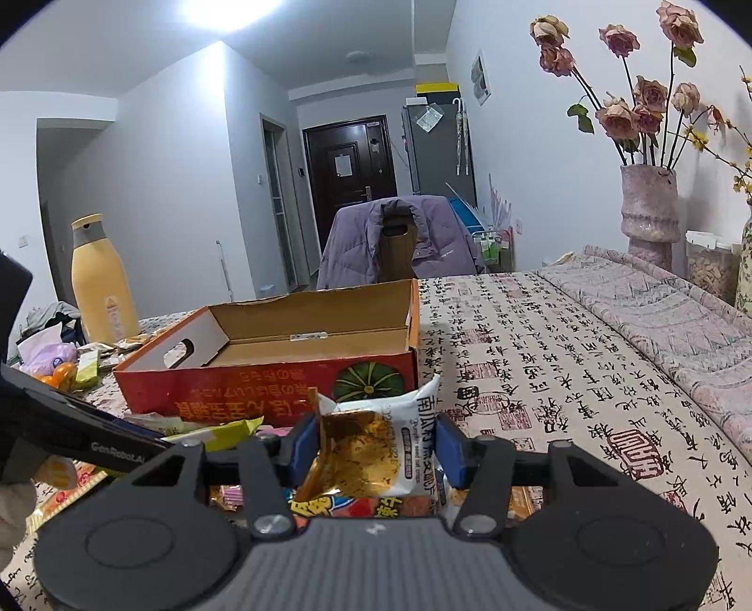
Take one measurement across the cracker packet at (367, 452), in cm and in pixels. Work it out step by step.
Real size ≈ 3.9 cm
Edges: (365, 399), (370, 497)
Apparent size = √((370 − 365)² + (497 − 399)²) = 98 px
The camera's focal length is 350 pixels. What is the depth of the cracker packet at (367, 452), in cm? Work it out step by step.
Distance from the camera = focal length × real size ÷ apparent size = 350 × 3.9 ÷ 98 = 13.9 cm
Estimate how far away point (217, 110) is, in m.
2.231
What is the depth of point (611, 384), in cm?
28.2
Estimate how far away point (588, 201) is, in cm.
94.6
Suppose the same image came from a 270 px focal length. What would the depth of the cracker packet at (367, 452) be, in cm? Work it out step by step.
Distance from the camera = focal length × real size ÷ apparent size = 270 × 3.9 ÷ 98 = 10.7 cm
